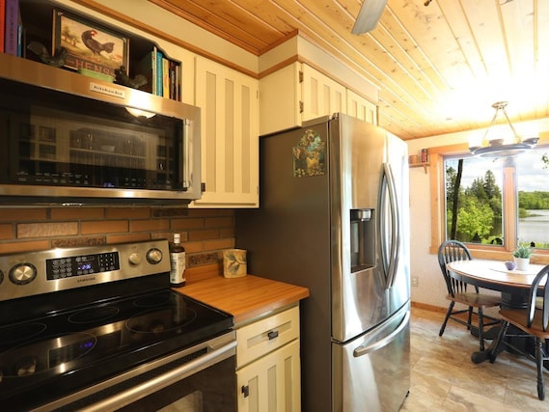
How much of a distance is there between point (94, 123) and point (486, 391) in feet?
9.84

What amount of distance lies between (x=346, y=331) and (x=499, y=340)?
6.66 ft

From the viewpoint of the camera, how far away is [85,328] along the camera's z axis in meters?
1.00

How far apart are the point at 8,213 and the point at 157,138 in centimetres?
66

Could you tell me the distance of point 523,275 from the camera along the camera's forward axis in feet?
7.92

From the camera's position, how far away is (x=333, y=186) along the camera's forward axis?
1.36 meters

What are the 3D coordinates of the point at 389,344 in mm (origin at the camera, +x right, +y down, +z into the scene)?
(679, 822, 1630)

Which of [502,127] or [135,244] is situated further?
[502,127]

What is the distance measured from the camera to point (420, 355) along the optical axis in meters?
2.56

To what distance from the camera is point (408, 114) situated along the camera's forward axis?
2902 mm

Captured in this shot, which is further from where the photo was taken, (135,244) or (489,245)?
(489,245)

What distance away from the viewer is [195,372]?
3.15ft

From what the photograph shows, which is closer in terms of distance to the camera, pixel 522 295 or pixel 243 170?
pixel 243 170

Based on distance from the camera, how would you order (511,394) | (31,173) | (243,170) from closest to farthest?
(31,173) → (243,170) → (511,394)

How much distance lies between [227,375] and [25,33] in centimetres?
153

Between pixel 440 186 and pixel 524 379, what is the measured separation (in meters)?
2.27

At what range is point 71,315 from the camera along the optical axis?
44.5 inches

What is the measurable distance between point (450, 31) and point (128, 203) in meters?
1.90

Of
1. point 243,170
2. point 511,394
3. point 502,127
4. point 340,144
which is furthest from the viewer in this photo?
point 502,127

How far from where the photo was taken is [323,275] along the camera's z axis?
1390 millimetres

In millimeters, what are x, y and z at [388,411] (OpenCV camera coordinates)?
(683, 1233, 1652)

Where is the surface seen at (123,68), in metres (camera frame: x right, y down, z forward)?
(-0.64, -0.58, 1.17)

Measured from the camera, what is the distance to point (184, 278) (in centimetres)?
161
